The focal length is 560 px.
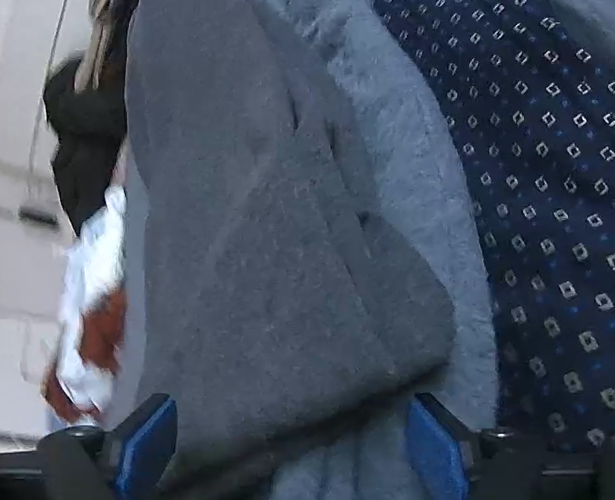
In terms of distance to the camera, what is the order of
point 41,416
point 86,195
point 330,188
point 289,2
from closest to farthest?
point 330,188 < point 289,2 < point 86,195 < point 41,416

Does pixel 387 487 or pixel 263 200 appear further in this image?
pixel 263 200

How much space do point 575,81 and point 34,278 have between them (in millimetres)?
2614

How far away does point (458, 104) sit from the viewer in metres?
0.205

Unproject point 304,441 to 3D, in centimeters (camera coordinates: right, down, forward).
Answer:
(-0.1, 5.0, 14.2)

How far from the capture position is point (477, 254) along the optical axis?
0.167 meters

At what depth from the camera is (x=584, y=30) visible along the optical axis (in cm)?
17.8

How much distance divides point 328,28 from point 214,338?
150 millimetres

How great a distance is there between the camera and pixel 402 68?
211 mm

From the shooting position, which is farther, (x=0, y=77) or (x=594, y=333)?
(x=0, y=77)

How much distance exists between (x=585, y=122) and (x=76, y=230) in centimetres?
171.6

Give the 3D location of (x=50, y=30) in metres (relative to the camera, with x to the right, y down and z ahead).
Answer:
(-0.787, -0.688, 1.526)

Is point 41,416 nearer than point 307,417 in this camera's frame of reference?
No

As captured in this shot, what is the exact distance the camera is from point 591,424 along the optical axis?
12.4 cm

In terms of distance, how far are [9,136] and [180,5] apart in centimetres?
176.3

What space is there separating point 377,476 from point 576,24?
170 millimetres

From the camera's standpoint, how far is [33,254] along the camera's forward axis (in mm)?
2286

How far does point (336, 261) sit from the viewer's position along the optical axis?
5.63 inches

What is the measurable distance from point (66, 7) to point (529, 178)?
1689 mm

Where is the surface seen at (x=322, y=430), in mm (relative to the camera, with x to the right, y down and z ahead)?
(4, 47, 141)

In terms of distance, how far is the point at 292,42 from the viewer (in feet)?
0.801

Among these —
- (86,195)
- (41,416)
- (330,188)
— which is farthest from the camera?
(41,416)

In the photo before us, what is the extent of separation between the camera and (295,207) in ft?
0.525
